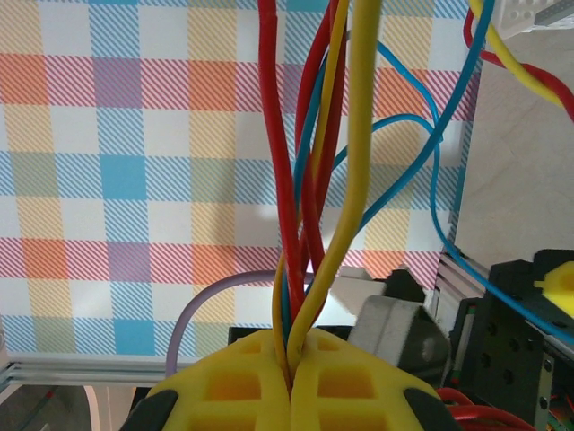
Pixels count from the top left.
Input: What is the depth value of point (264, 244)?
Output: 714 mm
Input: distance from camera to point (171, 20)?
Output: 619 mm
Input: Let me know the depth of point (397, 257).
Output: 723 mm
